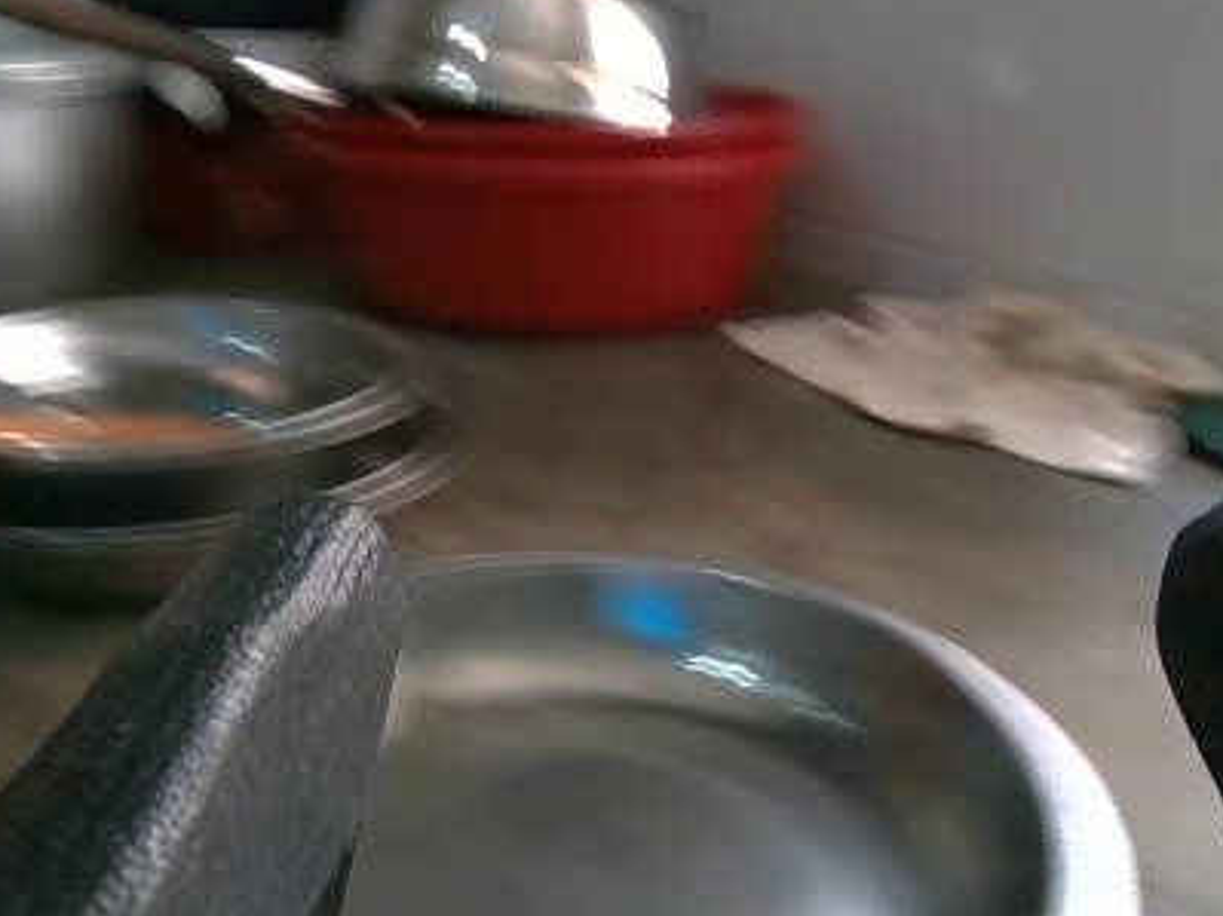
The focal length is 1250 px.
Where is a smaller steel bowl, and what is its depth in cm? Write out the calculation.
Location: (442, 26)
Edges: (348, 16), (694, 64)
Apparent size = √((694 - 348)² + (64 - 16)²) = 349 px
True size ≈ 17.8 cm
Depth = focal length × true size / apparent size = 1250 × 17.8 / 349 = 63.8 cm
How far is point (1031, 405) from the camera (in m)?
0.534
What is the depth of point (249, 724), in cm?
6.8
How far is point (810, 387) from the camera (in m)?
0.563
